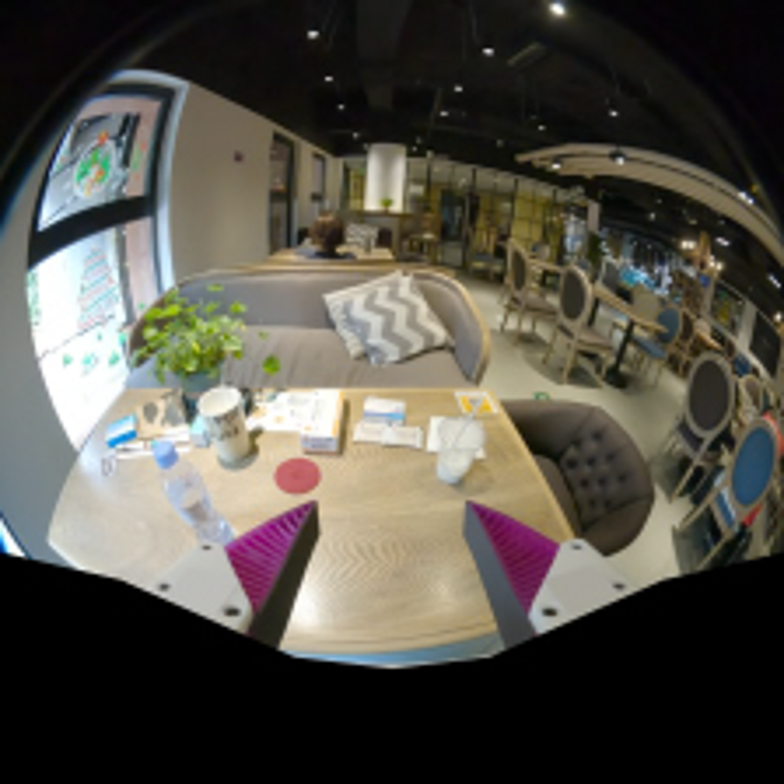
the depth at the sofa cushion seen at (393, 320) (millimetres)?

1376 millimetres

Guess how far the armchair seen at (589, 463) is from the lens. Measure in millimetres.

841 millimetres

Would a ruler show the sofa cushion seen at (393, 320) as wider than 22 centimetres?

Yes

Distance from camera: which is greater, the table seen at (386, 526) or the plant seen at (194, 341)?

The plant

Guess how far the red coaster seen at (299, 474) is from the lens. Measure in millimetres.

553 millimetres

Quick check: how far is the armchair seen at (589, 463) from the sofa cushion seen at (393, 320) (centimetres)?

101.4 centimetres

